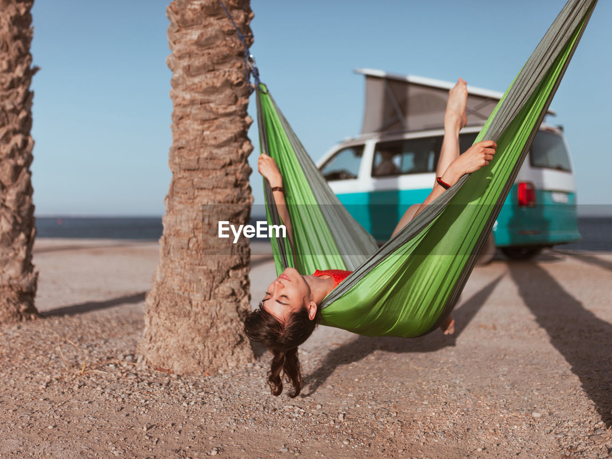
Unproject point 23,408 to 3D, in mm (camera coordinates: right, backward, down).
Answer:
(-1452, -2416, 922)

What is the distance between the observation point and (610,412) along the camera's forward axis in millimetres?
2303

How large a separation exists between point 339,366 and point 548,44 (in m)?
2.28

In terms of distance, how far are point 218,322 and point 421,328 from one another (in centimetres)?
130

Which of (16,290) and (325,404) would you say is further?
(16,290)

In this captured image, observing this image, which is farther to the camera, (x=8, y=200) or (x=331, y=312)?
(x=8, y=200)

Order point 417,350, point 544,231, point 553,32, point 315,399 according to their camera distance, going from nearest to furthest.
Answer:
1. point 553,32
2. point 315,399
3. point 417,350
4. point 544,231

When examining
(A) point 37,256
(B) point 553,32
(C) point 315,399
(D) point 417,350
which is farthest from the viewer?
(A) point 37,256

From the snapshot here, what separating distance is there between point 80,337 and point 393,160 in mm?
5137

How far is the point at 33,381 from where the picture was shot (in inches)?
109

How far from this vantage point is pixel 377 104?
775cm

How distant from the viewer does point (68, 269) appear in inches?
315

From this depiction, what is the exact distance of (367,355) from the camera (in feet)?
11.4

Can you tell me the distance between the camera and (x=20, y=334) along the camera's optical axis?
12.0ft

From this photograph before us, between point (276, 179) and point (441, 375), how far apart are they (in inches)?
64.3

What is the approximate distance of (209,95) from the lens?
299 centimetres

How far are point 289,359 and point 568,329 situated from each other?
113 inches

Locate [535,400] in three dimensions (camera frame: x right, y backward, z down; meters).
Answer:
(1.26, -2.58, 0.94)

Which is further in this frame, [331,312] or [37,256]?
[37,256]

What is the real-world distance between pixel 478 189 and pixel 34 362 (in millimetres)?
2948

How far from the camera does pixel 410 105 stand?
7432 mm

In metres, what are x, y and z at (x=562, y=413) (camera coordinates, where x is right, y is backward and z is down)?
(1.31, -2.40, 0.94)

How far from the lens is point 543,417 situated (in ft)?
7.79
